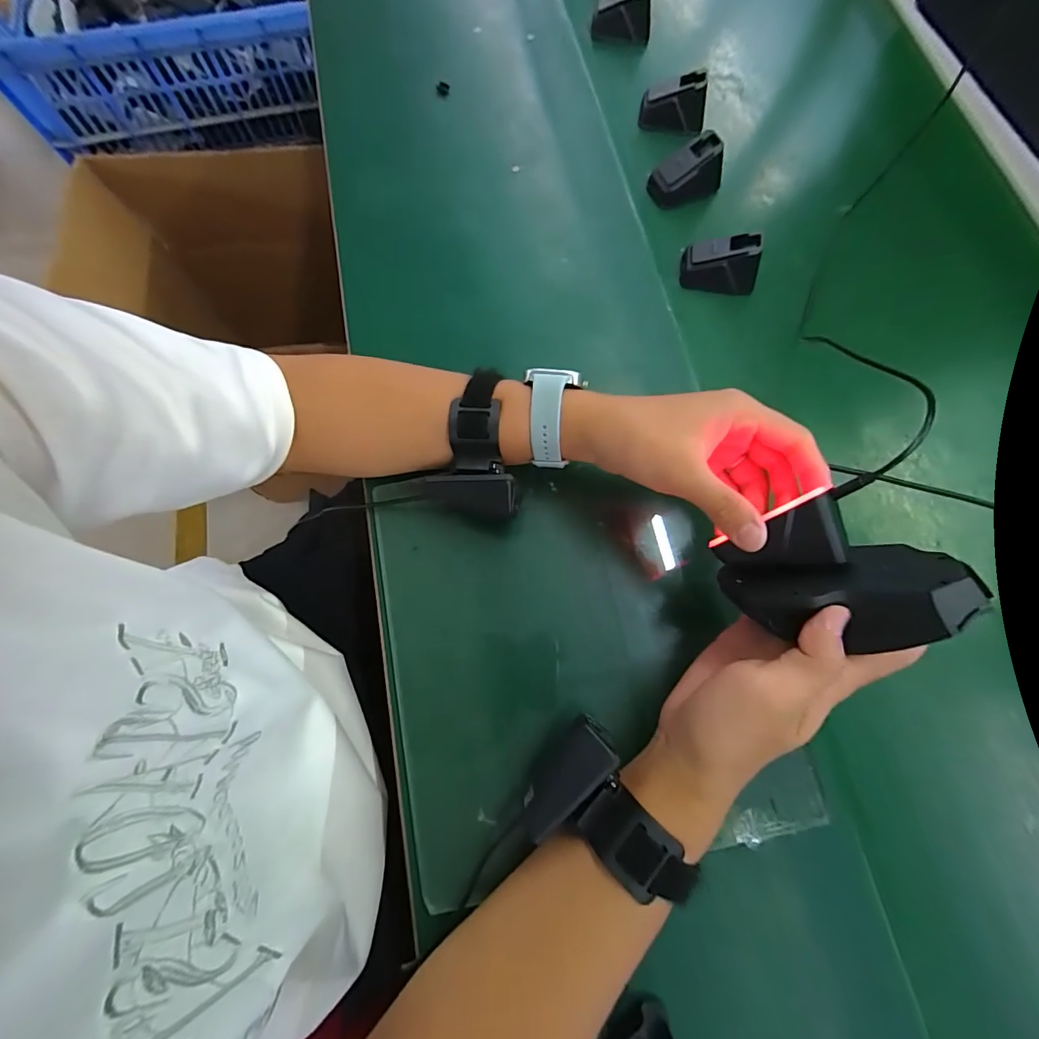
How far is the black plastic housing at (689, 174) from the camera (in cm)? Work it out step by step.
Edges: (649, 197), (723, 144)
Physical span ≈ 8.8 cm
Span in the image = √((723 - 649)² + (197 - 144)²) = 91 px
Focal length ≈ 460 px
Distance = focal length · physical span / span in the image = 460 · 8.8 / 91 = 44.5 cm
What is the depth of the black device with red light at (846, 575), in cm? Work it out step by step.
Edges: (711, 541), (990, 600)
Physical span ≈ 15.6 cm
Span in the image = √((990 - 711)² + (600 - 541)²) = 285 px
Distance = focal length · physical span / span in the image = 460 · 15.6 / 285 = 25.2 cm
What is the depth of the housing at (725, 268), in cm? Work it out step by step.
Edges: (679, 263), (759, 263)
Physical span ≈ 7.3 cm
Span in the image = 759 - 679 = 80 px
Distance = focal length · physical span / span in the image = 460 · 7.3 / 80 = 42.0 cm
